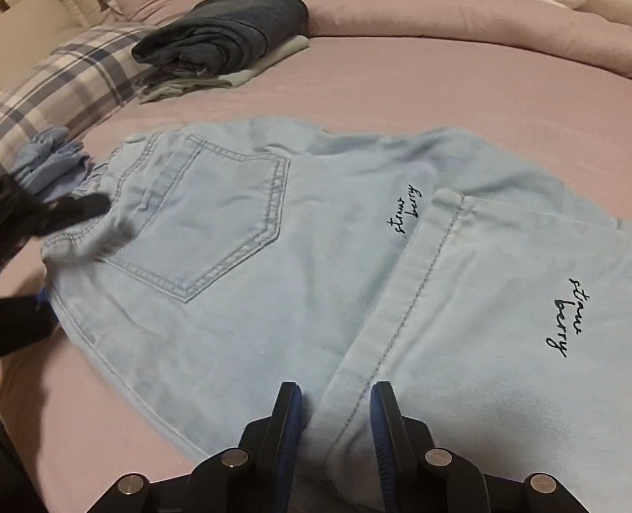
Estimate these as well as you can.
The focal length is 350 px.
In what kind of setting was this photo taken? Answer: A bedroom
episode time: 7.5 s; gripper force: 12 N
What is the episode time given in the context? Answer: The episode time is 7.5 s.
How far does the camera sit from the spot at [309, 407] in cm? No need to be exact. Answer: Approximately 11 cm.
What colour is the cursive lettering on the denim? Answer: The cursive lettering is black.
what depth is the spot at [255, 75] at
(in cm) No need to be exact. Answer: Its depth is about 40 cm.
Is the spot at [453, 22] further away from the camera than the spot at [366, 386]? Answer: Yes
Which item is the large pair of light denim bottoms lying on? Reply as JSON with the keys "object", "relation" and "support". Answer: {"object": "light denim bottoms", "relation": "on", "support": "bed"}
